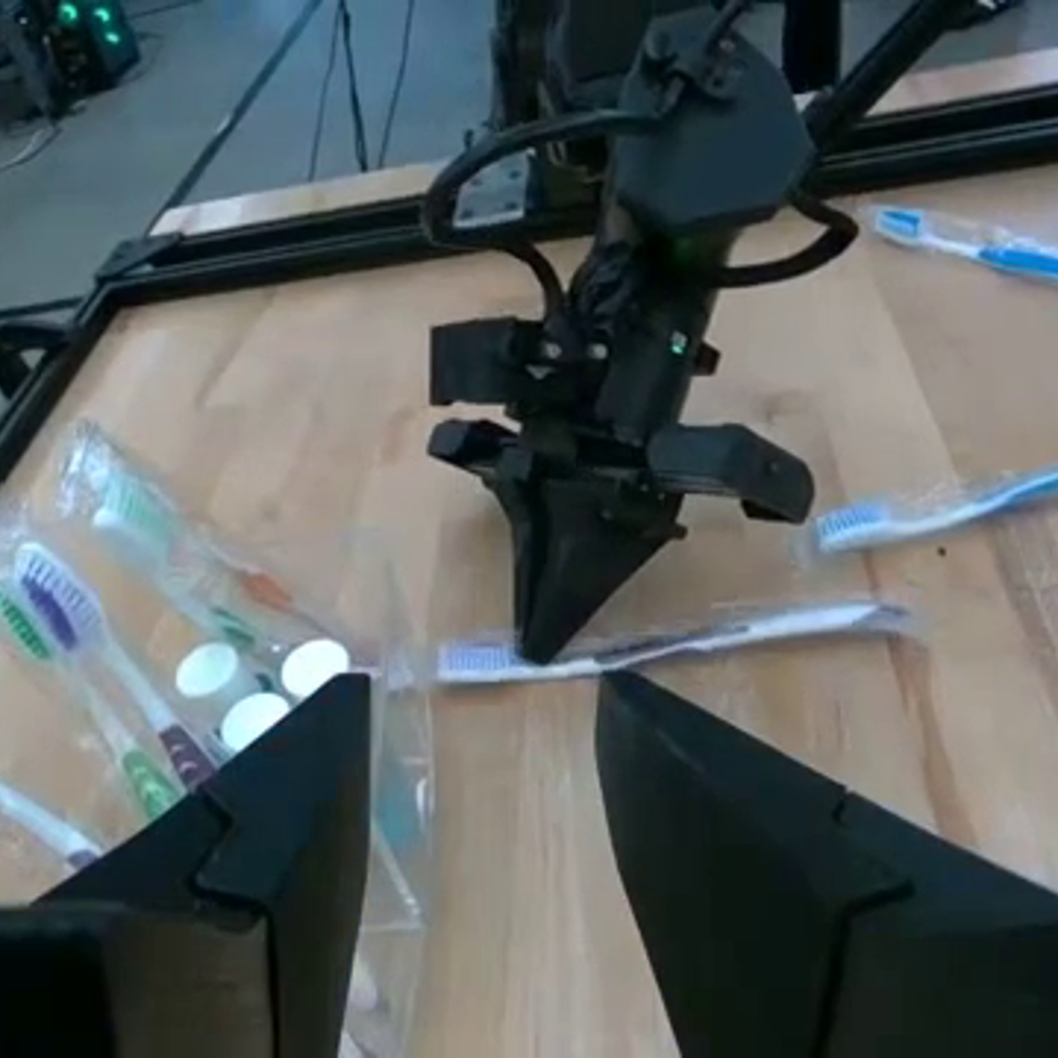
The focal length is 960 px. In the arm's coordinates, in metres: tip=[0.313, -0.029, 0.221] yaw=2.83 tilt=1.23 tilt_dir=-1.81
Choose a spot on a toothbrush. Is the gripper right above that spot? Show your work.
Toothbrush: at (862, 527)
Going straight down, the gripper lands: below the picture
Error right in the picture ≈ 0.151 m
Error up in the picture ≈ 0.244 m
Picture right, in the arm's axes = (cos(yaw), sin(yaw)) = (cos(2.83), sin(2.83)) = (-0.952, 0.307)
Picture up, in the arm's axes = (-sin(yaw), cos(yaw)) = (-0.307, -0.952)
Move = error right × picture right + error up × picture up = 0.151 × (-0.952, 0.307) + 0.244 × (-0.307, -0.952) = (-0.219, -0.186) m
Target = tip + move = (0.313, -0.029) + (-0.219, -0.186) = (0.094, -0.215) m
Distance to move = √((-0.219)² + (-0.186)²) = 0.287 m
Lined up (within 0.02 m)? 0.287 ≥ 0.02, so no
